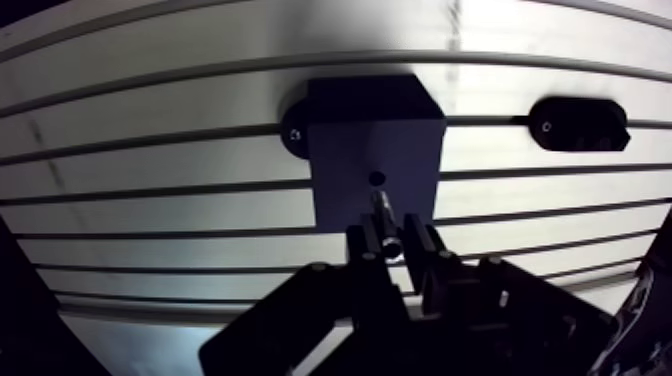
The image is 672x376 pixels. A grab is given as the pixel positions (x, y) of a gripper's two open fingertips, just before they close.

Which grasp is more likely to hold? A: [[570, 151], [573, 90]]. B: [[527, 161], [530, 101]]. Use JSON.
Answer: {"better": "A", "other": "slips"}

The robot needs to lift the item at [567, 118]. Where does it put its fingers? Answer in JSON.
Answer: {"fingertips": [[572, 157], [574, 83]]}

